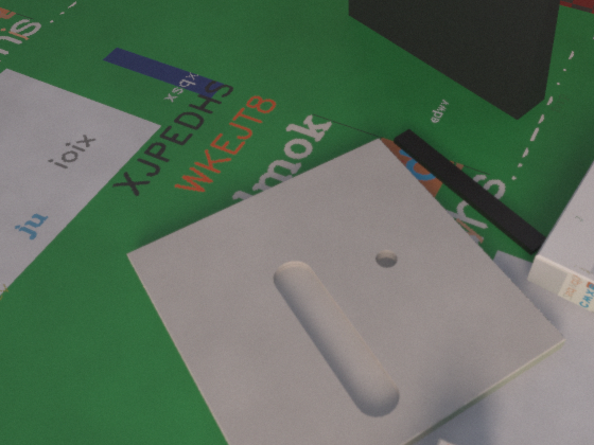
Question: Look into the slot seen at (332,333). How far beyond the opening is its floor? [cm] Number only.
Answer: 0.4

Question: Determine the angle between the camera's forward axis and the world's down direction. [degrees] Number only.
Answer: 39

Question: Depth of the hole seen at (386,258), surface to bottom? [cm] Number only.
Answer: 0.6

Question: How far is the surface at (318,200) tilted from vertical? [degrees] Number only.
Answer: 90

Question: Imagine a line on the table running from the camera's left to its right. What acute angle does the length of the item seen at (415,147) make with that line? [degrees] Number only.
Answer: 53

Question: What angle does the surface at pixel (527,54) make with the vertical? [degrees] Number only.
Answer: 0

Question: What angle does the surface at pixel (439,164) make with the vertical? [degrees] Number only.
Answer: 90

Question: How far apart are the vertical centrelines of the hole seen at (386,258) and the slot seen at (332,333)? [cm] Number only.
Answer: 4.4

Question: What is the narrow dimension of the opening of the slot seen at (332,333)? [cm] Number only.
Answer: 1.8

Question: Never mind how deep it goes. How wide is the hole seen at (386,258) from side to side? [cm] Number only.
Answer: 1.0

